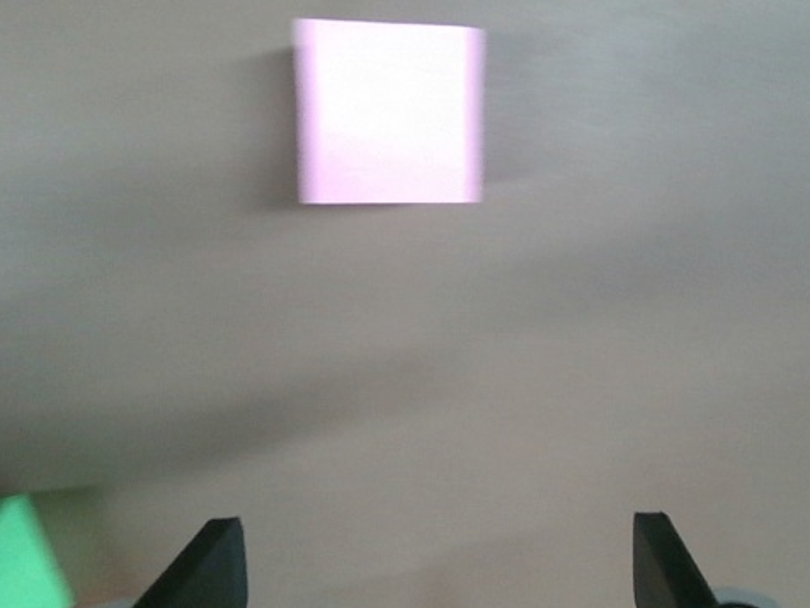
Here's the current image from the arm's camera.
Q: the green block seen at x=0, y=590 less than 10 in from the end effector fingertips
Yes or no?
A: yes
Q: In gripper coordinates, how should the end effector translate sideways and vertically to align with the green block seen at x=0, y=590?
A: 17.7 cm left / 6.8 cm down
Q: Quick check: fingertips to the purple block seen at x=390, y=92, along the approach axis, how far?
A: 7.9 cm
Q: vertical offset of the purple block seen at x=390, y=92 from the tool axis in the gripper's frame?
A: 11.9 cm up
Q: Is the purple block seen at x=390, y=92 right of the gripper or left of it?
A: left
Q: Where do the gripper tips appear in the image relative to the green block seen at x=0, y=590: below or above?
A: above
